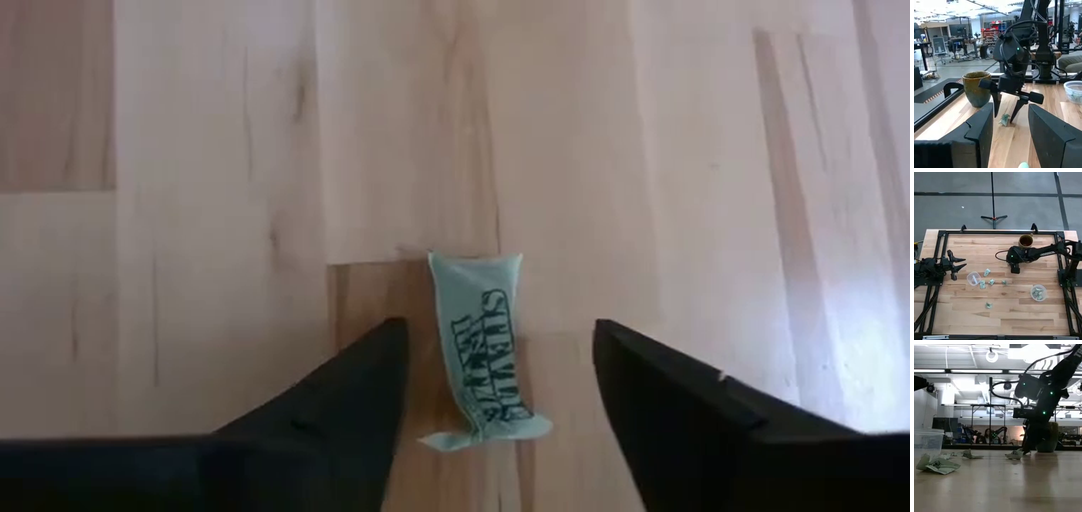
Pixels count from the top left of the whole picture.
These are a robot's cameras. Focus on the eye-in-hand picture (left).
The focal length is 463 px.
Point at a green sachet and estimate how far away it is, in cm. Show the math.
Pixel: (481, 352)
Endpoints: (486, 439), (489, 259)
Apparent size = √((489 - 486)² + (439 - 259)²) = 180 px
True size ≈ 4.3 cm
Distance from the camera = focal length · true size / apparent size = 463 · 4.3 / 180 = 11.1 cm
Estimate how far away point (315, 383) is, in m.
0.074
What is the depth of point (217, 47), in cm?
10.7
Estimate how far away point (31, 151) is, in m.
0.097
